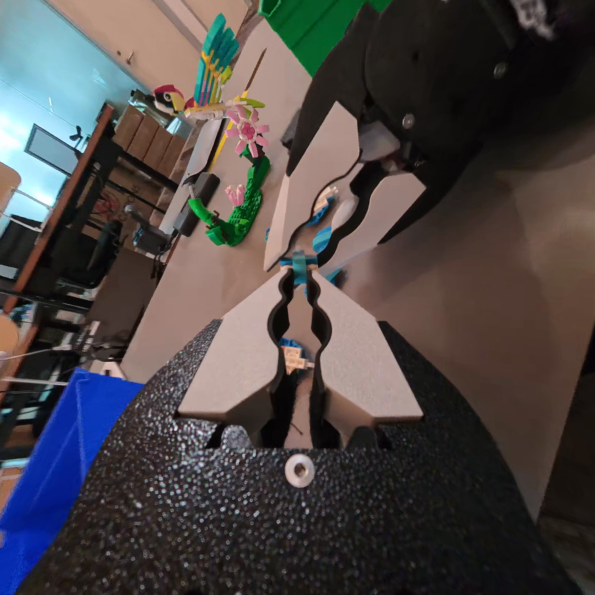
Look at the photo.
### checking depth order, pixel (x=456, y=4) or pixel (x=68, y=240) nearer the camera?
Pixel (x=456, y=4).

### Find the distance between pixel (x=168, y=166) and the camera.
3.56 m.

### I want to know how far pixel (x=318, y=187) is from the camera.
0.14 m.

### Nearer to camera: pixel (x=94, y=7), or pixel (x=305, y=160)?
Pixel (x=305, y=160).

### What is the distance between the camera and pixel (x=134, y=152)?
3.26 m.

### Straight-line distance, pixel (x=168, y=166) to pixel (x=68, y=240)?
2.75 m.

